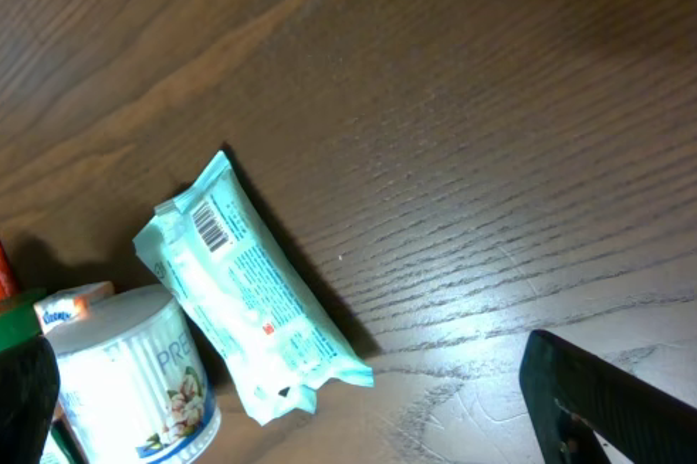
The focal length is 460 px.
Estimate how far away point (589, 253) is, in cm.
17.6
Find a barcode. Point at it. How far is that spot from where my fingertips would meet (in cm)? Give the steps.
Where the fingertips would meet: at (280, 376), depth: about 9.5 cm
Barcode: at (215, 236), depth: about 23.1 cm
Forward = object depth - fingertip depth = 23.1 - 9.5 = 13.6 cm
Right of the fingertips: about -3.3 cm
Down from the fingertips: about -2.0 cm
Straight-line distance = sqrt(forward^2 + right^2 + down^2) = sqrt(13.6^2 + (-3.3)^2 + (-2.0)^2) = 14.1 cm
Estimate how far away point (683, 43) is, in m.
0.15
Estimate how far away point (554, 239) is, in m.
0.18
